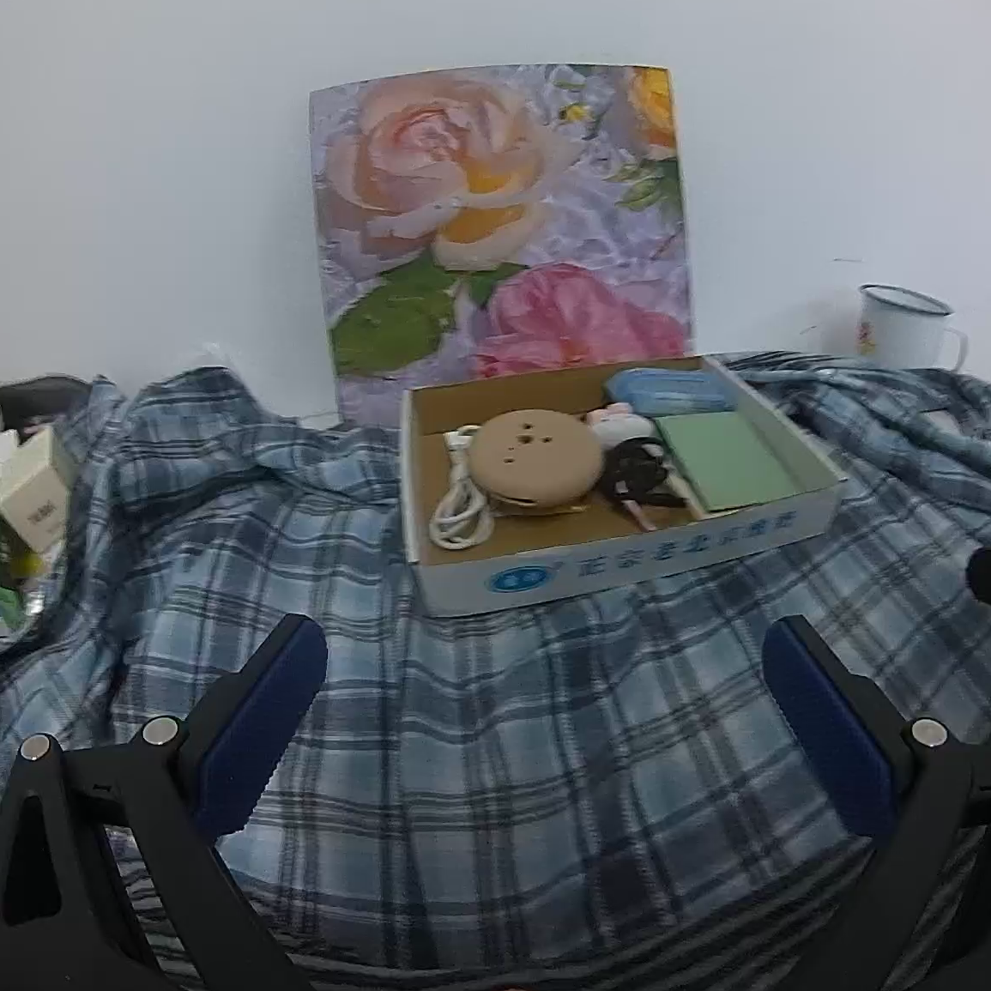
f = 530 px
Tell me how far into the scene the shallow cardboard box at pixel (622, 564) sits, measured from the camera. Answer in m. 0.245 m
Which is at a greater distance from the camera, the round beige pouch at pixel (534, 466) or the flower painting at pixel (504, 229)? The flower painting
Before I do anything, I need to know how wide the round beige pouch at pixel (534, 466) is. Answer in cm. 7.7 cm
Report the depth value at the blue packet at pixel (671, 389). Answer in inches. 14.1 in
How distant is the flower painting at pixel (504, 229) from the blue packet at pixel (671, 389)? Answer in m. 0.174 m
